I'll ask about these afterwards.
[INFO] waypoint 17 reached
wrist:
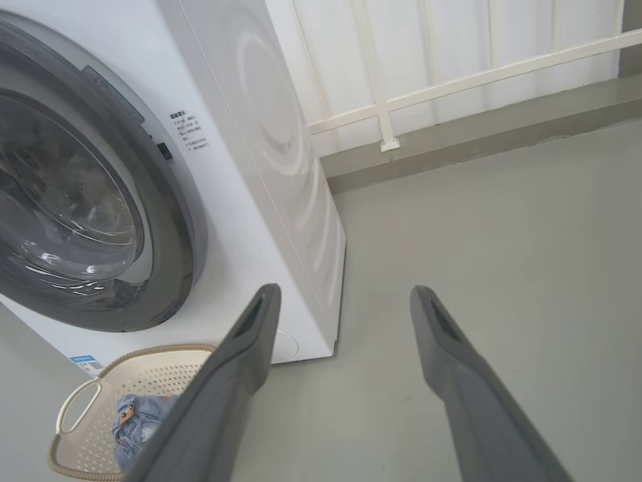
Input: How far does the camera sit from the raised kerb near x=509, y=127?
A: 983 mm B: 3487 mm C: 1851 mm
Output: A
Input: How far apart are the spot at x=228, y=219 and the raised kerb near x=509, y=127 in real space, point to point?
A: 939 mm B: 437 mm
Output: A
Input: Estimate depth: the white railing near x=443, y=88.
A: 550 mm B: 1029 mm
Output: B
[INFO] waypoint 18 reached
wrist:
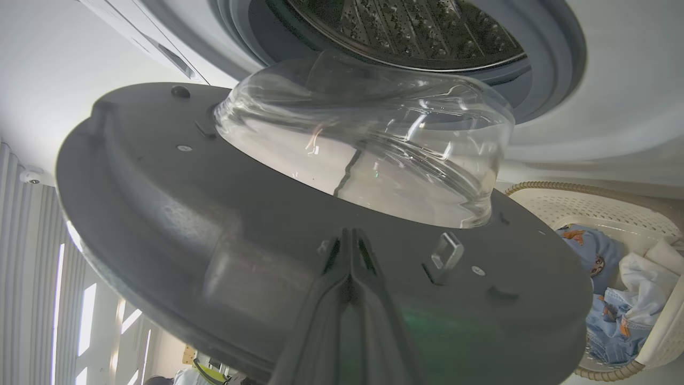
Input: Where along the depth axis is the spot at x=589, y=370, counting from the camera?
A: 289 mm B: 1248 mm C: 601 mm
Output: A
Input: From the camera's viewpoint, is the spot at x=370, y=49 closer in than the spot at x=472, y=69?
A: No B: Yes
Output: A
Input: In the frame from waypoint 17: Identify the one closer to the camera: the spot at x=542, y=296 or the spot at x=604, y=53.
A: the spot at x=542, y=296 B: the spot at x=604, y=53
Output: A
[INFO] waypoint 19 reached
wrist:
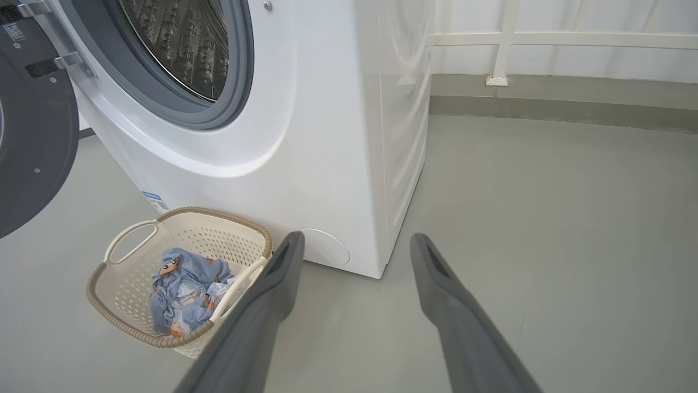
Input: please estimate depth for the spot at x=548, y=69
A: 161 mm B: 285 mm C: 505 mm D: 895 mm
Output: D
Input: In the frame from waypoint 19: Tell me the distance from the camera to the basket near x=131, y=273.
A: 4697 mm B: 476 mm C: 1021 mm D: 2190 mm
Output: B
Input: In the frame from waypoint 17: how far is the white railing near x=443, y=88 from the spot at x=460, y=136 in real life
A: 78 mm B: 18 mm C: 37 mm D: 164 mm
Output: D
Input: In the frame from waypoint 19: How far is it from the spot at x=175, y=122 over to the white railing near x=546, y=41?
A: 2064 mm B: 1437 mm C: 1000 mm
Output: C
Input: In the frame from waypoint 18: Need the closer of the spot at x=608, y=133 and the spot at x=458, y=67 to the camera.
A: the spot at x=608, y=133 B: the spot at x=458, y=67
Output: A
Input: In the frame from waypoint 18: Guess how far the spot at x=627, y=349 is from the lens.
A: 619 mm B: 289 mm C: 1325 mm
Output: B
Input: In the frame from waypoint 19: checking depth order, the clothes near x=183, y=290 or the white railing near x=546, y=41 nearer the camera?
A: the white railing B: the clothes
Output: B
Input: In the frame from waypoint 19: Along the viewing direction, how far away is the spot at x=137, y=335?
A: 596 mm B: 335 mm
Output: B
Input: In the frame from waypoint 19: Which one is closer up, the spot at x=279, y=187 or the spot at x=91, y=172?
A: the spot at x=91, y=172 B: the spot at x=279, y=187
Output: B
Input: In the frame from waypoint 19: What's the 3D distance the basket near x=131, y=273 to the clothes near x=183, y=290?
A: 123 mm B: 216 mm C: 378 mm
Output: A
